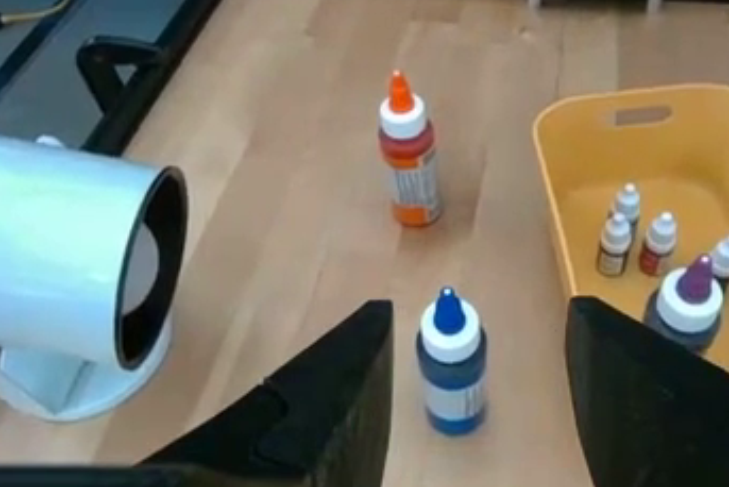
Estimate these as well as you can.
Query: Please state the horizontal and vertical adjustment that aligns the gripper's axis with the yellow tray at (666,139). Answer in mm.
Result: Right 148 mm, down 55 mm
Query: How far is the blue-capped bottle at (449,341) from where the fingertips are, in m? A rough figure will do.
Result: 0.21 m
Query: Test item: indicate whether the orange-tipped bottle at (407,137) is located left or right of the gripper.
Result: Left
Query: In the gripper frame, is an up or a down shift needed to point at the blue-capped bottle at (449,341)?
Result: Down
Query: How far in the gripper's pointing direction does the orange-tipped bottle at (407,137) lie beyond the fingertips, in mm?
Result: 311 mm
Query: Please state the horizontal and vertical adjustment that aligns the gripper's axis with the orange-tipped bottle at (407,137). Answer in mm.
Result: Left 22 mm, down 45 mm
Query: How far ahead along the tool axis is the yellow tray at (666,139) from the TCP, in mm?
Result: 349 mm
